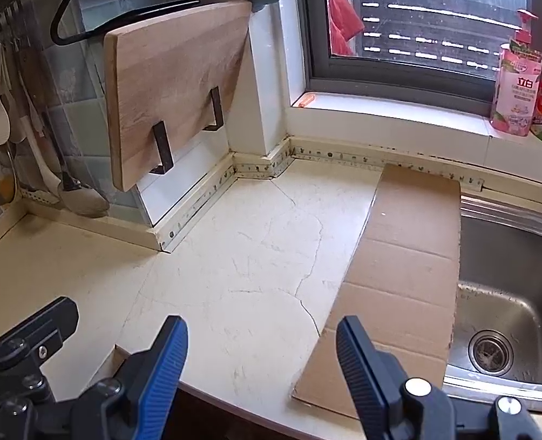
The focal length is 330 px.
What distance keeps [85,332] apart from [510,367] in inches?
30.39

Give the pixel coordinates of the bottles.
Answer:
(531, 81)

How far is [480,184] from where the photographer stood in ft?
1.926

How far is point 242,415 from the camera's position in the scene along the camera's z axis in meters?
0.328

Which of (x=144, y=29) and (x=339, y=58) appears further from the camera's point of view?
(x=339, y=58)

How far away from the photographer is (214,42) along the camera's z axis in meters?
0.435

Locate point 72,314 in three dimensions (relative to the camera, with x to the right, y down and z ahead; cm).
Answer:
(-9.1, 4.2, 12.7)

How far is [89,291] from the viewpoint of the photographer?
479 millimetres

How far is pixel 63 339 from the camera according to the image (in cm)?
11.6

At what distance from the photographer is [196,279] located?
18.85 inches

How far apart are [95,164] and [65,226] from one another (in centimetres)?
25.3

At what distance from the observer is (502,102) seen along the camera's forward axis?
518 mm

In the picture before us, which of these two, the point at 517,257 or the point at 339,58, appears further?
the point at 339,58

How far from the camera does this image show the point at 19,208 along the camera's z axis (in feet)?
2.243

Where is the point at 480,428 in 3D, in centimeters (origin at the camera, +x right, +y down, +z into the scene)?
(5.5, 5.3, 6.0)

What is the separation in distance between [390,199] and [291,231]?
0.627 ft

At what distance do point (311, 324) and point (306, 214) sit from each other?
221 millimetres

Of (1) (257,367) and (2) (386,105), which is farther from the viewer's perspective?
(2) (386,105)

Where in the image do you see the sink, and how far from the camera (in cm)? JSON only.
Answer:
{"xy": [525, 297], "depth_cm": 55.3}
